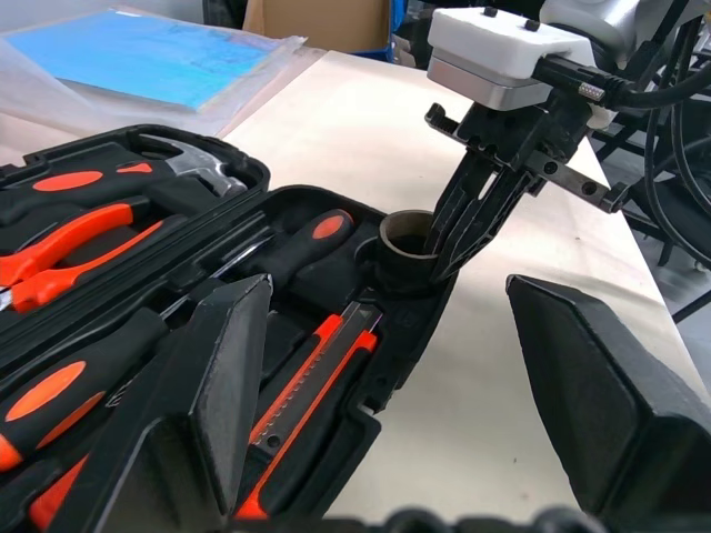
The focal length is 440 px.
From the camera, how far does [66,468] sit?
15.1cm

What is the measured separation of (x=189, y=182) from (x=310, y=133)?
0.176 metres

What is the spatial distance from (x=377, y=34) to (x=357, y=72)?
36.8 centimetres

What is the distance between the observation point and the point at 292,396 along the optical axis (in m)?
0.186

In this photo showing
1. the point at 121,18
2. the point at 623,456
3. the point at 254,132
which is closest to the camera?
the point at 623,456

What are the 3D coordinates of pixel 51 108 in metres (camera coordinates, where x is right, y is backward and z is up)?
(-0.258, -0.367, 0.138)

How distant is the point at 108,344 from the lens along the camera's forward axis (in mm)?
184

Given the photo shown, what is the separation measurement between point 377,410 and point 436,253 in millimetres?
90

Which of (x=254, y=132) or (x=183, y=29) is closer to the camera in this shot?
(x=254, y=132)

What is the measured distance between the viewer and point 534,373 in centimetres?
8.8

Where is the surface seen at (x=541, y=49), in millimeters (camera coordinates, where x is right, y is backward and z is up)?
(64, -146, 75)

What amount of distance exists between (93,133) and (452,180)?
303 mm

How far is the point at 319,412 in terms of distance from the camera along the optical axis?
7.17 inches

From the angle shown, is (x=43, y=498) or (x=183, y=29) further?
(x=183, y=29)

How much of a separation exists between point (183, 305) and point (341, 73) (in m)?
0.478

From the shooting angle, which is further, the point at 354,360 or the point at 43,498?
the point at 354,360

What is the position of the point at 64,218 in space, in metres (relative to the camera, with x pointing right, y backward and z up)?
(-0.158, -0.236, 0.028)

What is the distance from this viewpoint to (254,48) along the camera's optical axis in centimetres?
59.1

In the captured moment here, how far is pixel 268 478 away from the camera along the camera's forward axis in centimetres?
16.0

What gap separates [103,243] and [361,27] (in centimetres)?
83.1

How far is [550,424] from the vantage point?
8.0 centimetres

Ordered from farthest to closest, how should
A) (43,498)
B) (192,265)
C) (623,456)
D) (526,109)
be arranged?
(192,265) > (526,109) > (43,498) > (623,456)

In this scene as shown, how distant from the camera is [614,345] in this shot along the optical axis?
67 mm
